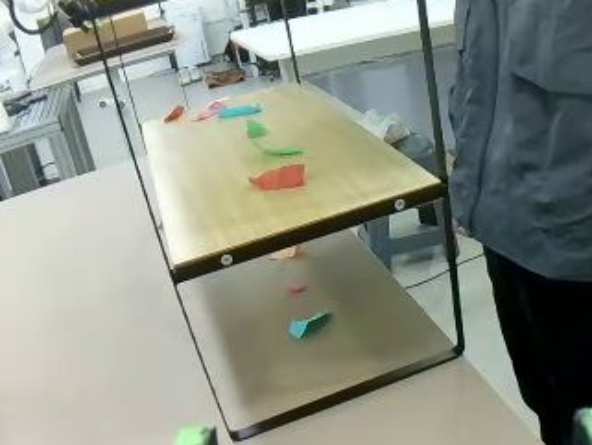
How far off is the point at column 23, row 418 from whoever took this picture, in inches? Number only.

22.9

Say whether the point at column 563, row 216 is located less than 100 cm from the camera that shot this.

yes

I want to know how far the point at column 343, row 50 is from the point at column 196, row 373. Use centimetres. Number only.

145.6

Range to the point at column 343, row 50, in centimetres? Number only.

188.5

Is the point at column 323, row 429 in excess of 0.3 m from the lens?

yes

